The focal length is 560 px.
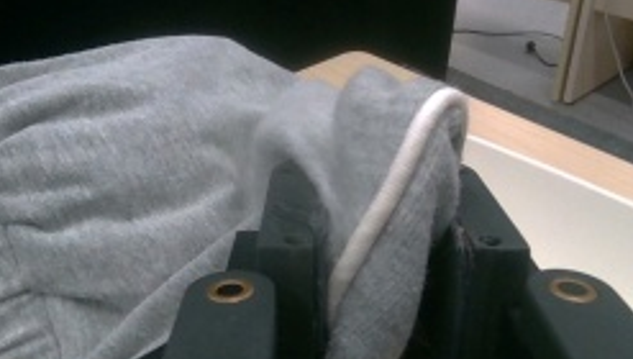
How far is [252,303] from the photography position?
67mm

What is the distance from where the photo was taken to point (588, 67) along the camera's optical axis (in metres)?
1.717

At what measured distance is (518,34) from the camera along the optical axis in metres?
2.131

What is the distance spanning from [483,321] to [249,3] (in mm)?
1220

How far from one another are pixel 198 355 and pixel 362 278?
0.033 m

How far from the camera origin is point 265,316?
0.065 metres

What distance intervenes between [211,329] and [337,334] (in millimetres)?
26

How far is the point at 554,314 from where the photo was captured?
0.067m

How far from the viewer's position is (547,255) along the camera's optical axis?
0.391 meters

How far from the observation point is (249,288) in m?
0.071

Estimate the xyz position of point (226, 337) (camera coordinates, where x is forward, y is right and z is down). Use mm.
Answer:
(61, -10, 17)

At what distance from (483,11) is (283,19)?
1.335m

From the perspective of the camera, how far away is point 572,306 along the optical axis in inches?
2.68

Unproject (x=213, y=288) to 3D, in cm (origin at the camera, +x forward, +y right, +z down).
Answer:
(7.0, -1.3, 1.4)

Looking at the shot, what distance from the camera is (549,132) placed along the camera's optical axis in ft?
1.854

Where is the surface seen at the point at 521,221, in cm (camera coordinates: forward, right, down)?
(39.8, 14.6, 3.0)

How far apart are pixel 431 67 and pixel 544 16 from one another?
83.5 centimetres
